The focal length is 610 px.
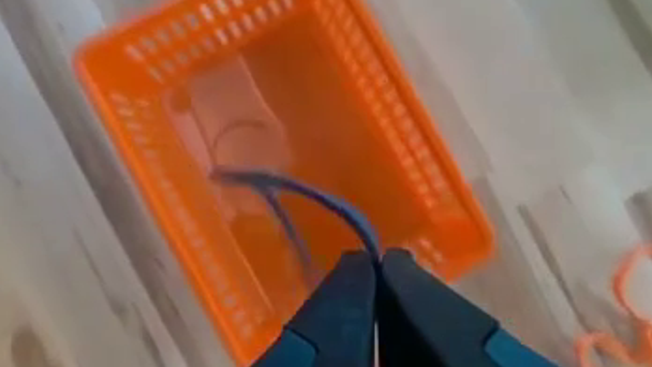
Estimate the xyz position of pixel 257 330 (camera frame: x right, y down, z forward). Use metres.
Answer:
(-0.029, 0.063, 0.261)

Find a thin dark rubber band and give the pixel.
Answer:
[289, 206]

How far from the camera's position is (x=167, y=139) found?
287mm

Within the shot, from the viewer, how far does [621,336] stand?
0.293m

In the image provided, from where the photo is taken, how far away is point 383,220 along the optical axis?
0.290 metres

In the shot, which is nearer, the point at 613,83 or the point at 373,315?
the point at 373,315

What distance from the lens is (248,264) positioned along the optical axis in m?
0.291

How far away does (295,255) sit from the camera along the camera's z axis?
291 mm

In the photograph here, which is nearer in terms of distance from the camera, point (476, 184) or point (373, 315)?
point (373, 315)

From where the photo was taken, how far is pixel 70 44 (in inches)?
11.62

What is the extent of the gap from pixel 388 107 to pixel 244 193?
0.081 meters

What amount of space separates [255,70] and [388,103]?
7.1cm

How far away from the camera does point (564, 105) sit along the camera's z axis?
0.296 meters

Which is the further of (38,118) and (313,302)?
(38,118)

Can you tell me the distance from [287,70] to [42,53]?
121 mm

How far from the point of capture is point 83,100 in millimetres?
295

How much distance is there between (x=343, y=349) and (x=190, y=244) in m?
0.187

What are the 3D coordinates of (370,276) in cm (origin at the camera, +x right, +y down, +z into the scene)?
(0.6, 1.4, 9.1)
